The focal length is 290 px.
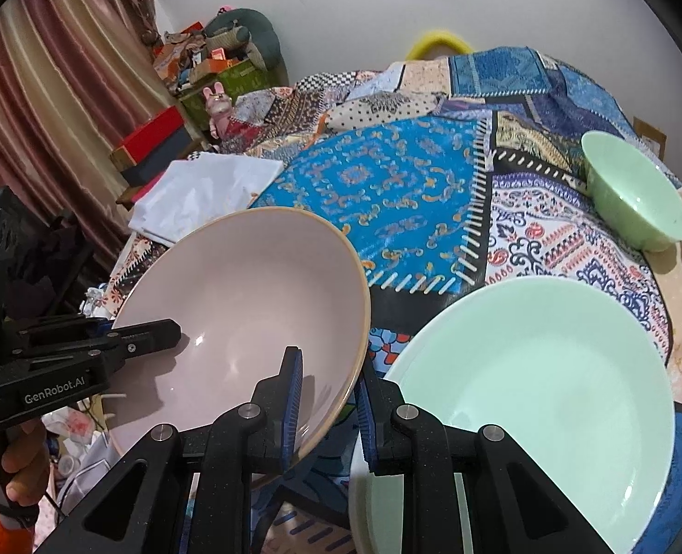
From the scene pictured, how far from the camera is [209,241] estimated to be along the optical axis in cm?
17.4

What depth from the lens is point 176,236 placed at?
586 mm

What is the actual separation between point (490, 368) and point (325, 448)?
3.85 inches

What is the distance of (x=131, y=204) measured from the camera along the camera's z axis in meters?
0.772

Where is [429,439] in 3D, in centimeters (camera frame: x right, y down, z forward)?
(2.4, 4.2, 6.3)

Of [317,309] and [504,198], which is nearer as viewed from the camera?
[317,309]

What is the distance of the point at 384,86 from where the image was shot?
59.0 cm

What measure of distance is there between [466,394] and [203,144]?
3.768 ft

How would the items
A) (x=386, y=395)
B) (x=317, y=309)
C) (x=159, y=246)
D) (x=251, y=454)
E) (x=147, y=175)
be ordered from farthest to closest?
(x=147, y=175)
(x=159, y=246)
(x=317, y=309)
(x=386, y=395)
(x=251, y=454)

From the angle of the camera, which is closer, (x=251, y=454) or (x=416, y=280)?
(x=251, y=454)

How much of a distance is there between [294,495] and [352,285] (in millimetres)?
115

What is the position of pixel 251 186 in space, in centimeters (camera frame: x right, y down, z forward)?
(-18.9, -19.6, 57.1)

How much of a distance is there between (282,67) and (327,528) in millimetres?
1932

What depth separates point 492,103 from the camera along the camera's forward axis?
47.8cm

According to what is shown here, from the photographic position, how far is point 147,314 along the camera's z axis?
0.157 metres

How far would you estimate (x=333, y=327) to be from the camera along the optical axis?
0.440 feet

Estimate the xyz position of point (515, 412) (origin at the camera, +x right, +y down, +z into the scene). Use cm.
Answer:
(8.9, 6.6, 11.3)

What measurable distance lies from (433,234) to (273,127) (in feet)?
2.665

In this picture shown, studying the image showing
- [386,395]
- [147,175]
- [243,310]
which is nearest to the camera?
[386,395]

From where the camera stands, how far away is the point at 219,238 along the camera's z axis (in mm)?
174

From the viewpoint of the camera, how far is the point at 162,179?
658 millimetres

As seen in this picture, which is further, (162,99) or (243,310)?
(162,99)

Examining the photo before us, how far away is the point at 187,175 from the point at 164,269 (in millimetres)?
619
